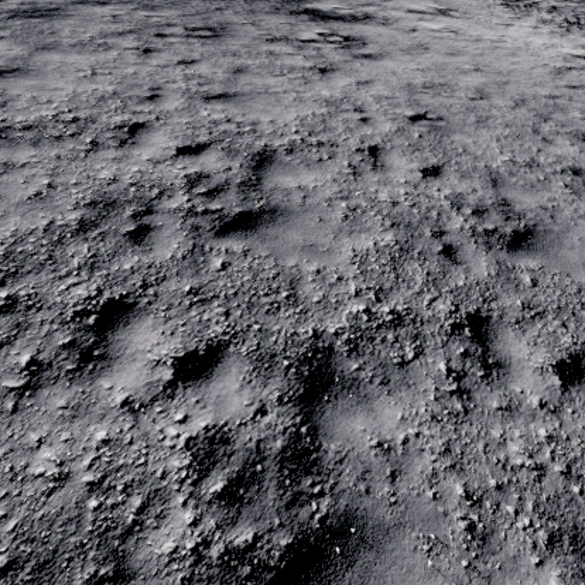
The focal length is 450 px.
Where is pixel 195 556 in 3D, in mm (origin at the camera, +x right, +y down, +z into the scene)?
(-694, 1871, 3068)

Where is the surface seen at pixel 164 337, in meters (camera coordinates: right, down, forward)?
(-1.28, 0.45, 4.33)

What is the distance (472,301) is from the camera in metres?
5.85

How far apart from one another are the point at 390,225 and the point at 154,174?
342cm

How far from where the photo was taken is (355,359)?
4724mm

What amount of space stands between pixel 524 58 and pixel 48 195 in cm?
1649

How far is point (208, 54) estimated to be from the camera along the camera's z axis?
418 inches

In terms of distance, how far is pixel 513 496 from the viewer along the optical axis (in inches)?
161

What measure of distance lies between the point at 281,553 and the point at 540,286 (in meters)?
4.96

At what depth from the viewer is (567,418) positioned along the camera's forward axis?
486cm

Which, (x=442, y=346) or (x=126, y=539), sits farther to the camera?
(x=442, y=346)

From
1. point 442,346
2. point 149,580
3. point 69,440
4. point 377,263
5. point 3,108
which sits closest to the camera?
point 149,580

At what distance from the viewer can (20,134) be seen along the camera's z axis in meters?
6.33

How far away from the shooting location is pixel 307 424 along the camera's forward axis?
159 inches

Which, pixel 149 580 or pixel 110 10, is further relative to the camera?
pixel 110 10

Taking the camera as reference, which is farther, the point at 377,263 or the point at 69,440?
the point at 377,263

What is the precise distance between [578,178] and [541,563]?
7735mm

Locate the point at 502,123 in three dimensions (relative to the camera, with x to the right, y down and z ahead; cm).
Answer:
(451, -368, 1078)

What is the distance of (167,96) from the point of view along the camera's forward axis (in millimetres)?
8342

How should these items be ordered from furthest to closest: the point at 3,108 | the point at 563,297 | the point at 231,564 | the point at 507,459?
the point at 3,108, the point at 563,297, the point at 507,459, the point at 231,564

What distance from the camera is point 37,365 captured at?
3.77 m

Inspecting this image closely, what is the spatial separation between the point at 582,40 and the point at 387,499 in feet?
81.0

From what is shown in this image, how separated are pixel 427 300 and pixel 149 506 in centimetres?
391
